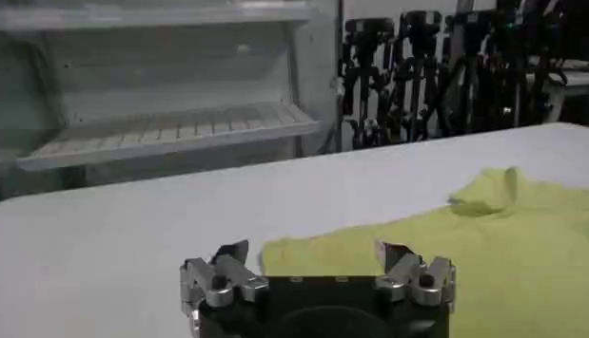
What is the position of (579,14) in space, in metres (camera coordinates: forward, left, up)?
(1.440, -1.304, 0.706)

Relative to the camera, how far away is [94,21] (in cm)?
79.5

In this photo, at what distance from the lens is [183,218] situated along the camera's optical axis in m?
0.427

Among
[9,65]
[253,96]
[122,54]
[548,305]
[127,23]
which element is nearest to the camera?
[548,305]

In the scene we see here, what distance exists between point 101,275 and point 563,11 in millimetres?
2042

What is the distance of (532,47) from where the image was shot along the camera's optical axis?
140.2 cm

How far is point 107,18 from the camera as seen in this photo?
80.1cm

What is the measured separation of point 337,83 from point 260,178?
21.08 inches

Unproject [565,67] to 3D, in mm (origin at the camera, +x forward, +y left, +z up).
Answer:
(1656, -1435, 536)

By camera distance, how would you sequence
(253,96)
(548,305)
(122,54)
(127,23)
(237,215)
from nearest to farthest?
1. (548,305)
2. (237,215)
3. (127,23)
4. (122,54)
5. (253,96)

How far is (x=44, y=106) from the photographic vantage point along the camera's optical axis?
1101 millimetres

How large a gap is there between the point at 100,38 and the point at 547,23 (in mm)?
1758

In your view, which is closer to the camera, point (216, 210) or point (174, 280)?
point (174, 280)

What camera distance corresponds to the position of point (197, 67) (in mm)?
1250

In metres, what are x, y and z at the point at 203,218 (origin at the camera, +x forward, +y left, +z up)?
(0.425, 0.124, -0.068)

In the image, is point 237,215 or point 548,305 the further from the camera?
point 237,215

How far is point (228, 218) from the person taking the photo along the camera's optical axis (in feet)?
1.388

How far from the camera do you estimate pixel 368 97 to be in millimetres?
1203

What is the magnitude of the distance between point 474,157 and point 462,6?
1563 mm

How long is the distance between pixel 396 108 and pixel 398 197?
0.943 metres

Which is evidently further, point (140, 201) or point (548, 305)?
point (140, 201)

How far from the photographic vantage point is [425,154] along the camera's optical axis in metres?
0.601

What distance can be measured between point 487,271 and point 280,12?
0.869 meters
